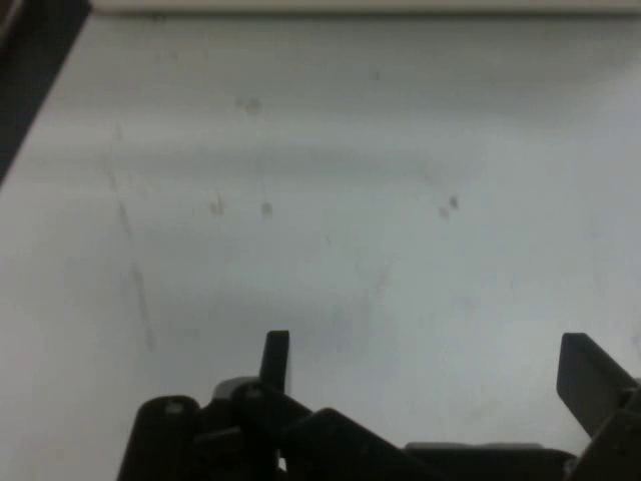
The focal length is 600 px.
How long would a straight line from the surface at [555, 192] to the surface at [428, 385] be? I get 162 millimetres.
does the camera sit more than 200 millimetres from the surface at [81, 155]
Return a boolean. True
Estimate how far from the lens the surface at [428, 385] is. 343 millimetres from the camera.
